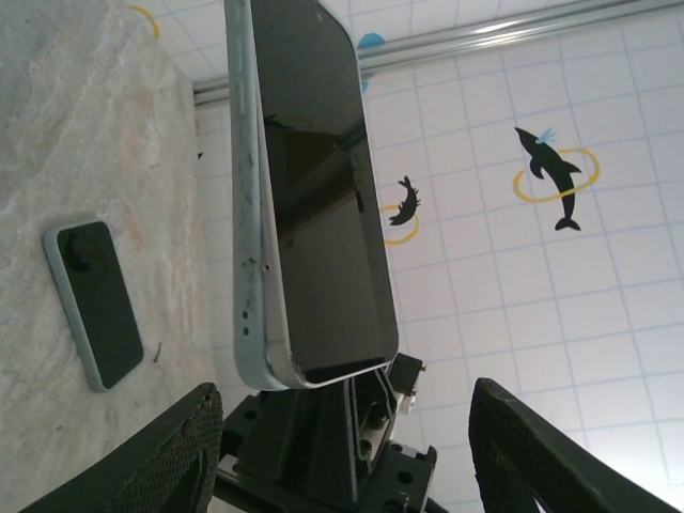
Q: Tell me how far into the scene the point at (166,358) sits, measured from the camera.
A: 48.4 cm.
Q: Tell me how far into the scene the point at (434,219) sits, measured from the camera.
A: 67.6 cm.
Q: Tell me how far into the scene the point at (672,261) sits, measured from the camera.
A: 62.4 cm.
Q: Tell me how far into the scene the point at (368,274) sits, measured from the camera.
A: 16.6 cm.
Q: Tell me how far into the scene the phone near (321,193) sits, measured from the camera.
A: 14.9 cm.
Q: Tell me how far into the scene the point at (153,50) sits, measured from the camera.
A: 57.3 cm.
